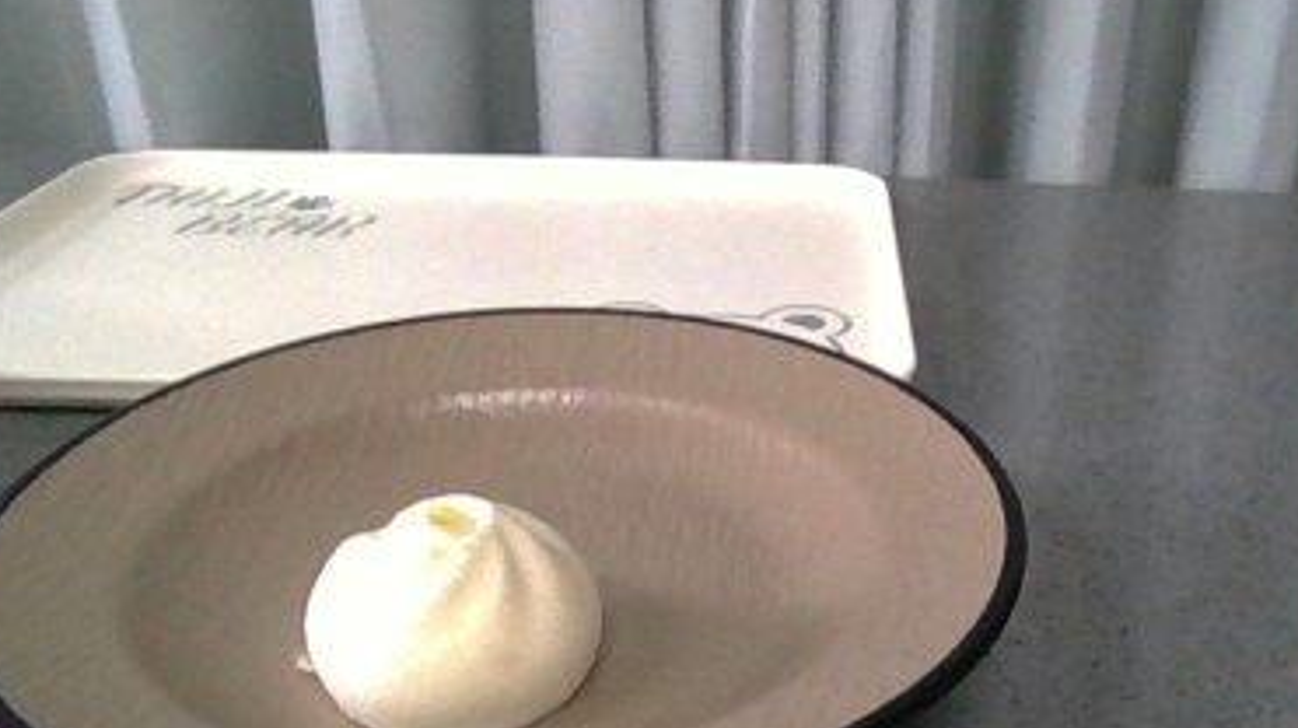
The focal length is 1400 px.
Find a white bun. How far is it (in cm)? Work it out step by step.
Position in the image: (453, 621)
Edge pixels: (306, 619), (600, 619)
Size in pixels = 600 − 306 = 294 px
Physical size ≈ 5.7 cm
Distance from the camera = focal length × physical size ÷ size in pixels = 1400 × 5.7 ÷ 294 = 27.1 cm
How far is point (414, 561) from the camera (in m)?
0.264
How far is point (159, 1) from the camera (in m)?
0.689
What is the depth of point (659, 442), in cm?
37.3
